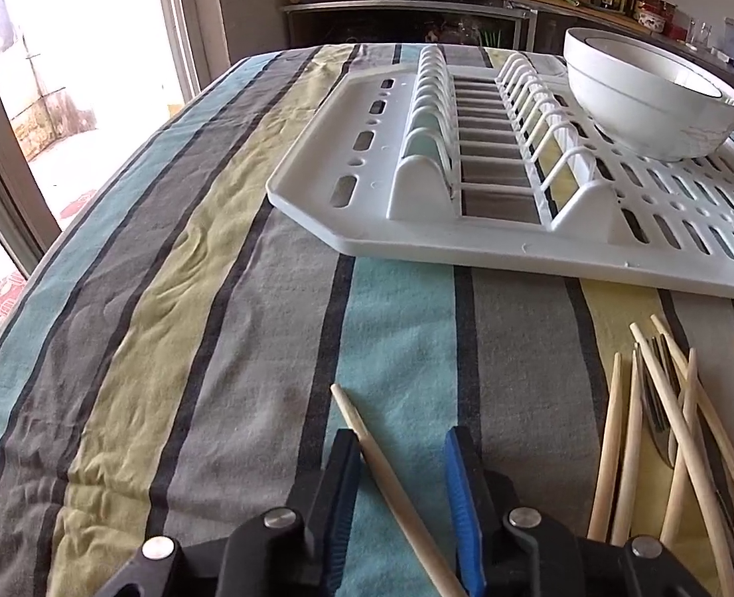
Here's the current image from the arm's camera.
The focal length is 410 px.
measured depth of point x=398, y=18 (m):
1.11
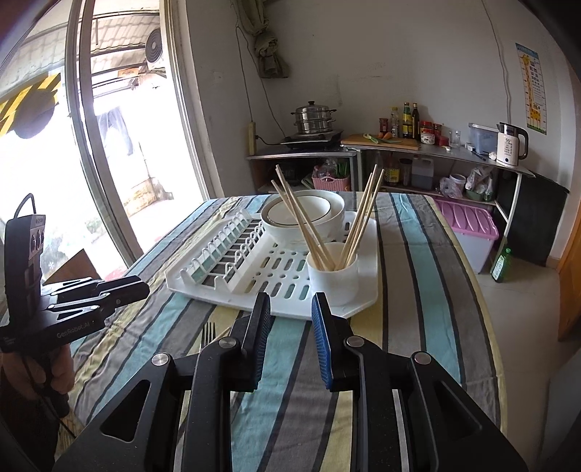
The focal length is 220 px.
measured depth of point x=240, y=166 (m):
1.41
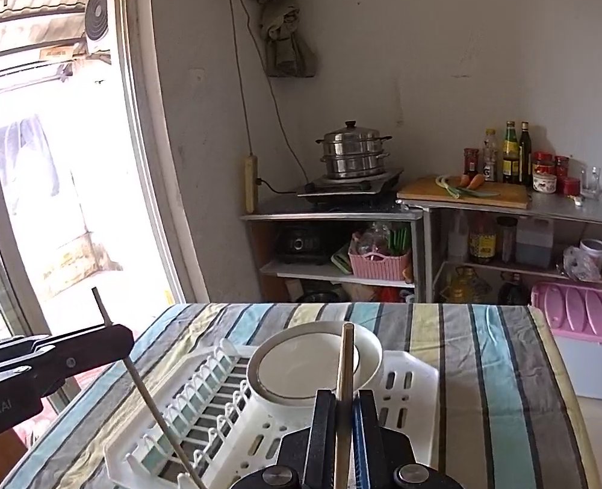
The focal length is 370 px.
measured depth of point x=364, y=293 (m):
1.66
